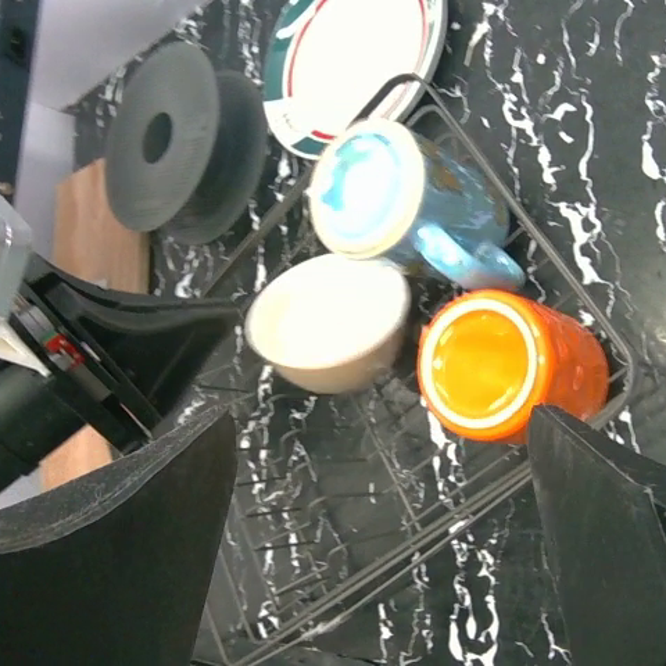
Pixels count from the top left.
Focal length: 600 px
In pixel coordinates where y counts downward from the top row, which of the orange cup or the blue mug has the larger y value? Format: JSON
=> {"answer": "the orange cup"}
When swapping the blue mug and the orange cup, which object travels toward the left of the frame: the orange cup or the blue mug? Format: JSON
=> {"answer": "the orange cup"}
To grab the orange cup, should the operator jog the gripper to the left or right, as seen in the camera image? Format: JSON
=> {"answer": "right"}
